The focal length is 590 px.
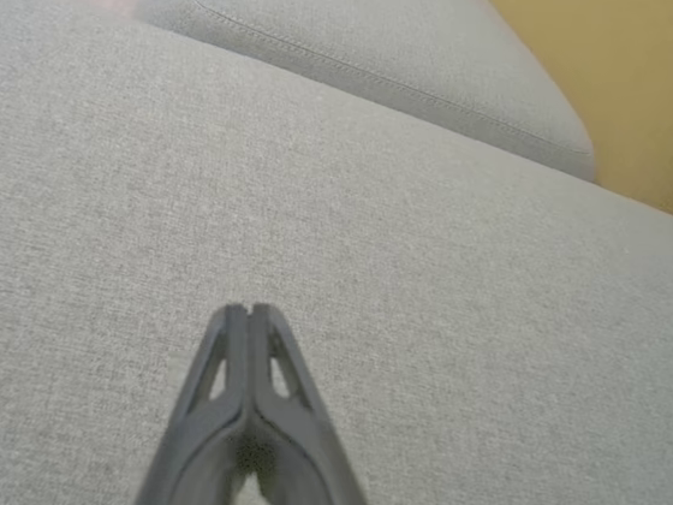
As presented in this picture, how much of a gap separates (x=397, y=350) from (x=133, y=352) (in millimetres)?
110

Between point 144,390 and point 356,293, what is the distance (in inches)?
4.28

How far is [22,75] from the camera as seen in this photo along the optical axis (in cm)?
27.9

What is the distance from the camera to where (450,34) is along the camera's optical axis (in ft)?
2.407

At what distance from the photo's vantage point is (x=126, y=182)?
0.251 m

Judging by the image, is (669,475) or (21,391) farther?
(669,475)

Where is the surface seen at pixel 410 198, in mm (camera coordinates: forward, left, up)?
(346, -41, 30)

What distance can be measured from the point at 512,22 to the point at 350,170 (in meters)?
0.897

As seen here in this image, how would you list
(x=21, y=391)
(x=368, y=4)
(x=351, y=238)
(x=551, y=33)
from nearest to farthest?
(x=21, y=391), (x=351, y=238), (x=368, y=4), (x=551, y=33)

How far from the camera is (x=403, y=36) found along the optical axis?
0.678 m

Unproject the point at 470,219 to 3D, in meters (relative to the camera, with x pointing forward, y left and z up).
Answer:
(0.358, -0.076, 0.019)

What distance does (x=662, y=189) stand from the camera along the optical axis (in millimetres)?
744

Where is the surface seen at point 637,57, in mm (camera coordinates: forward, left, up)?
(820, -383, 251)

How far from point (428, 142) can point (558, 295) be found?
0.152m

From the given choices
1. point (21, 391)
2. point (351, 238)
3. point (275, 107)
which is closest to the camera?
point (21, 391)

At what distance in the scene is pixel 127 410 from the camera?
6.99 inches

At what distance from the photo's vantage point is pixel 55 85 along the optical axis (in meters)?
0.285

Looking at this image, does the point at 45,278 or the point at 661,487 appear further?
the point at 661,487

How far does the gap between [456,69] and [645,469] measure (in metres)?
0.515

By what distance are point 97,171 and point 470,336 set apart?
0.599 feet

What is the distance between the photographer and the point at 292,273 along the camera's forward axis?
9.99 inches

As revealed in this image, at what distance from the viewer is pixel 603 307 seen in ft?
1.142

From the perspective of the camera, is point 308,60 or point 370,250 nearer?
point 370,250
